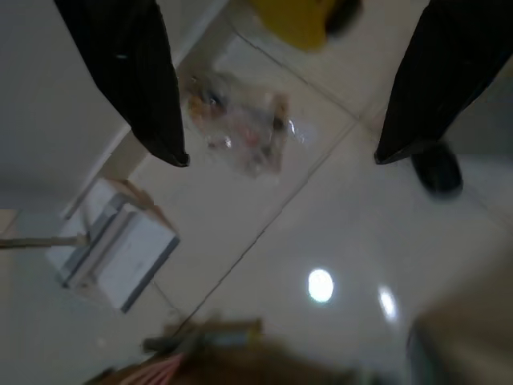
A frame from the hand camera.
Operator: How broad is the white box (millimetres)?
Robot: 244 mm.
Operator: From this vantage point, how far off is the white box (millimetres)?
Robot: 795 mm.
